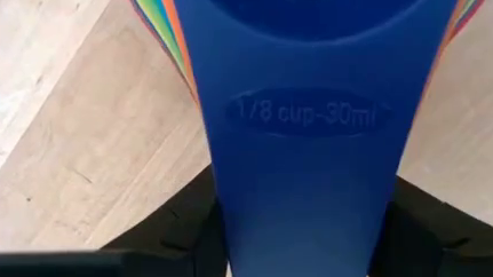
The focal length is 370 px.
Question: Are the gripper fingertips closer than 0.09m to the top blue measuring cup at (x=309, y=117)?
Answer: yes

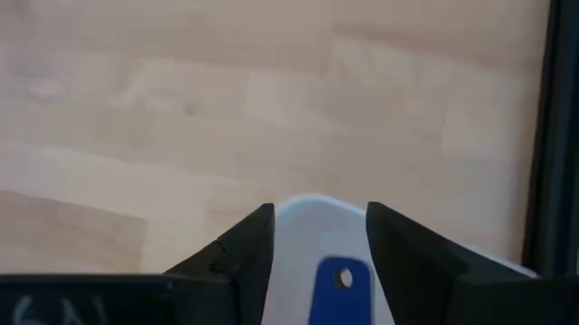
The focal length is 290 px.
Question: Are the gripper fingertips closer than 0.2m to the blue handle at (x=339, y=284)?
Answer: yes

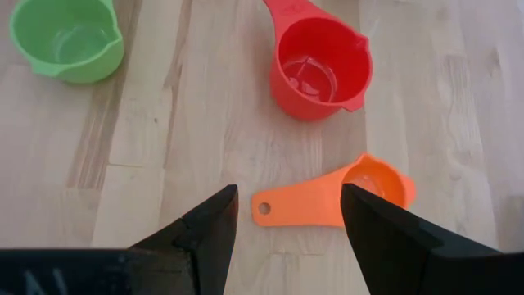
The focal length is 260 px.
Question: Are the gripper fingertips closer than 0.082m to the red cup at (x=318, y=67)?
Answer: no

